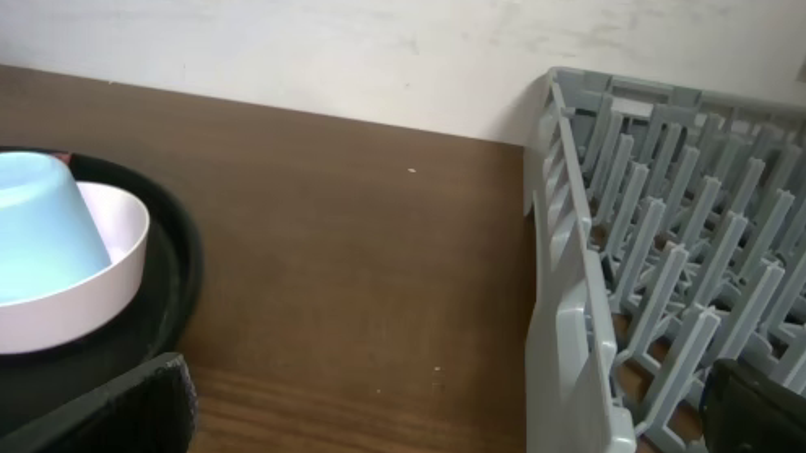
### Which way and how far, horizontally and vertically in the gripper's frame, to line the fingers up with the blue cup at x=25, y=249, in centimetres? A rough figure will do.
left: 21 cm and down: 6 cm

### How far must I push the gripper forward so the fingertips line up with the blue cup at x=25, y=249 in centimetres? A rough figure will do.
15 cm

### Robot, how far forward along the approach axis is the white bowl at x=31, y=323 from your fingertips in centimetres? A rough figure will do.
14 cm

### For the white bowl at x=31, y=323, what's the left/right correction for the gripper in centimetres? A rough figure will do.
left: 21 cm

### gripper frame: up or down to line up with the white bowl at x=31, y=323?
down

